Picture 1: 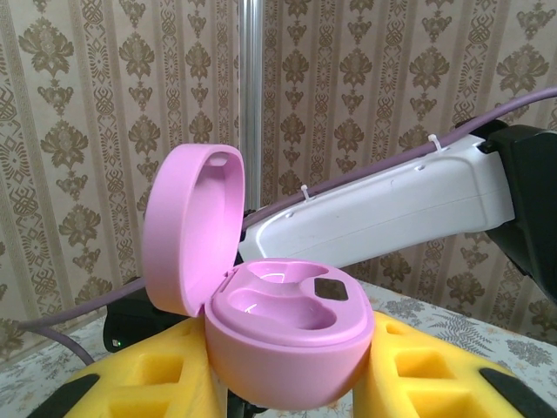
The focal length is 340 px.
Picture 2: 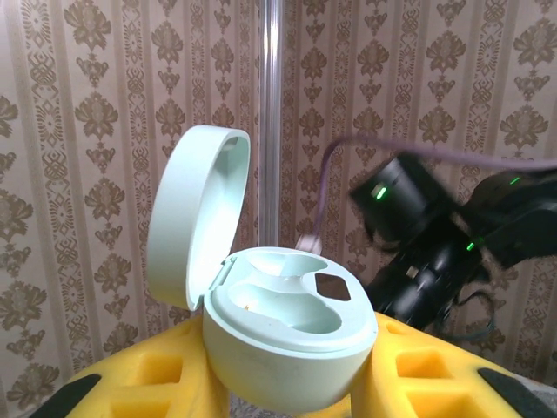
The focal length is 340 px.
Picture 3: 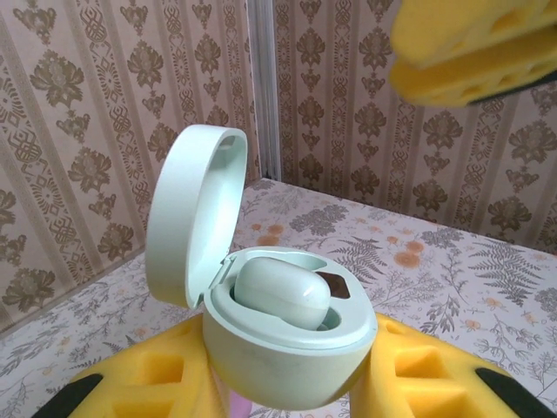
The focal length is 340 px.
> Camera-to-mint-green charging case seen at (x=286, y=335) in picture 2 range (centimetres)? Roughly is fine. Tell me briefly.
Roughly 6 centimeters.
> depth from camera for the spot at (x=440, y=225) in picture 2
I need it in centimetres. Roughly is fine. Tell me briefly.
Its depth is about 29 centimeters.
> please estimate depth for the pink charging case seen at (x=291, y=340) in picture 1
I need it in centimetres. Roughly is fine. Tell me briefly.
I'd say 6 centimeters.
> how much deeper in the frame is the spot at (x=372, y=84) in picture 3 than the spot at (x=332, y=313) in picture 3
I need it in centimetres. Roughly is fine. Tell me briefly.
Approximately 58 centimeters.
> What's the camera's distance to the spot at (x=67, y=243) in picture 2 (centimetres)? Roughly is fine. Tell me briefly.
Depth: 53 centimeters.
